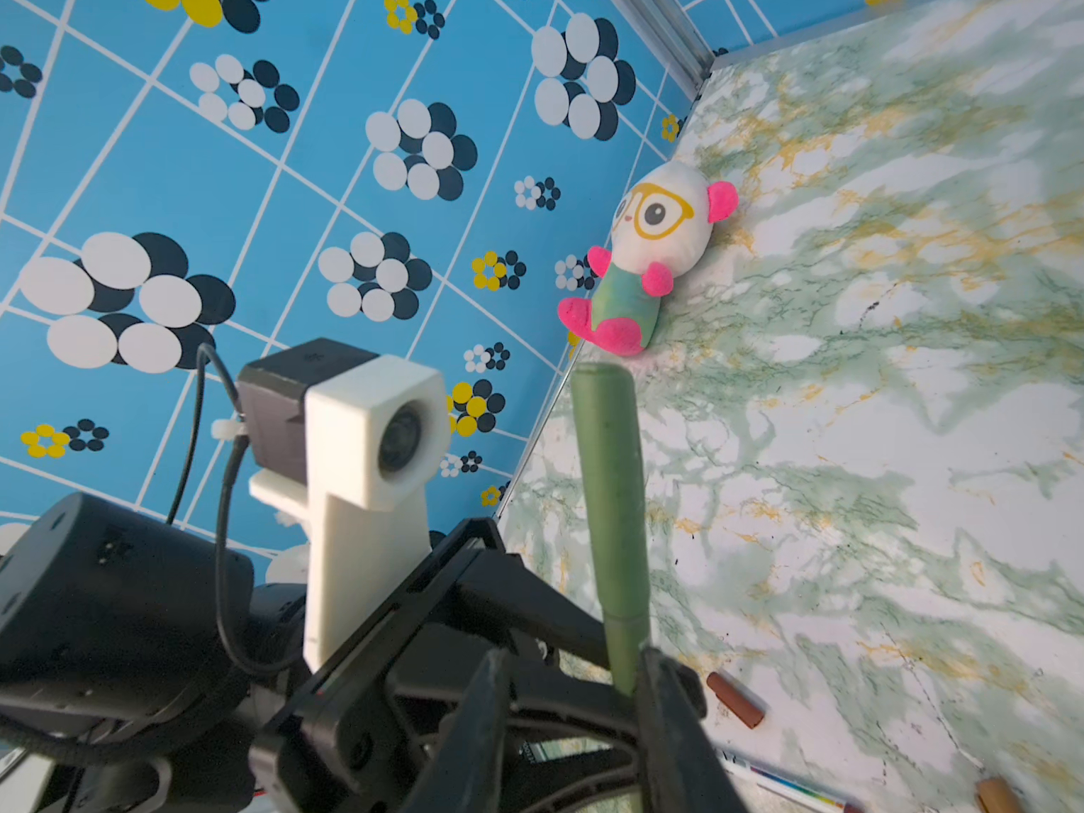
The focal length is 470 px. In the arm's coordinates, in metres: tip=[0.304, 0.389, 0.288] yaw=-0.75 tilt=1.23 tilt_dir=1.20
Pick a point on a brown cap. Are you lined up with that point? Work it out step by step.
Brown cap: at (740, 701)
Going straight down, the gripper lands at: (936, 713)
Gap right in the picture ≈ -0.110 m
Gap up in the picture ≈ 0.011 m
Picture right, in the arm's axes = (cos(yaw), sin(yaw)) = (cos(-0.75), sin(-0.75)) = (0.732, -0.682)
Picture up, in the arm's axes = (-sin(yaw), cos(yaw)) = (0.682, 0.732)
Move = gap right × picture right + gap up × picture up = -0.110 × (0.732, -0.682) + 0.011 × (0.682, 0.732) = (-0.073, 0.083) m
New position = tip + move = (0.304, 0.389) + (-0.073, 0.083) = (0.231, 0.472) m
Length of the move = √((-0.073)² + 0.083²) = 0.111 m
Lined up (within 0.02 m)? 0.111 ≥ 0.02, so no
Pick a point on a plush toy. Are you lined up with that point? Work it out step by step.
Plush toy: at (669, 213)
Going straight down, the gripper lands at: (936, 713)
Gap right in the picture ≈ -0.054 m
Gap up in the picture ≈ 0.384 m
Picture right, in the arm's axes = (cos(yaw), sin(yaw)) = (cos(-0.75), sin(-0.75)) = (0.732, -0.682)
Picture up, in the arm's axes = (-sin(yaw), cos(yaw)) = (0.682, 0.732)
Move = gap right × picture right + gap up × picture up = -0.054 × (0.732, -0.682) + 0.384 × (0.682, 0.732) = (0.222, 0.318) m
New position = tip + move = (0.304, 0.389) + (0.222, 0.318) = (0.526, 0.707) m
Length of the move = √(0.222² + 0.318²) = 0.388 m
Lined up (within 0.02 m)? 0.388 ≥ 0.02, so no
